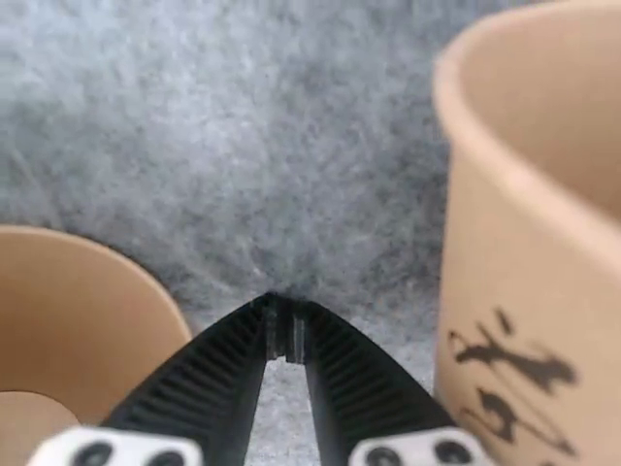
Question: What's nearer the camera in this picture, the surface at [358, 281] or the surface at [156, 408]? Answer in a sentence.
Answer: In the comparison between the surface at [358, 281] and the surface at [156, 408], the closer to the camera is the surface at [156, 408].

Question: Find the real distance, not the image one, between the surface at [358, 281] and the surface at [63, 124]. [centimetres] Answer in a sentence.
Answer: The direct distance between the surface at [358, 281] and the surface at [63, 124] works out to 12.9 cm.

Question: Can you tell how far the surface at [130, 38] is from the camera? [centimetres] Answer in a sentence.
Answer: In this image, the depth of the surface at [130, 38] is roughly 14.1 cm.

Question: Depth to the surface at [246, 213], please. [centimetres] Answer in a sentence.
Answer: The distance from the camera to the surface at [246, 213] comes out to 17.6 cm.

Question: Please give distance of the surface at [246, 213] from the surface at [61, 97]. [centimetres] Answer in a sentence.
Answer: From the surface at [246, 213] to the surface at [61, 97] it is 7.5 cm.

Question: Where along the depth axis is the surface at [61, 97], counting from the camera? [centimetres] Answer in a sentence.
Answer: Seen from the camera, the surface at [61, 97] lies at a depth of 15.1 cm.

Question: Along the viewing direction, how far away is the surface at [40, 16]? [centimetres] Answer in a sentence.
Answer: Seen from the camera, the surface at [40, 16] lies at a depth of 13.7 cm.

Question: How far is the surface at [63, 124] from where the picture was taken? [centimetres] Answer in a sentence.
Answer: The surface at [63, 124] appears at a camera distance of 15.7 cm.

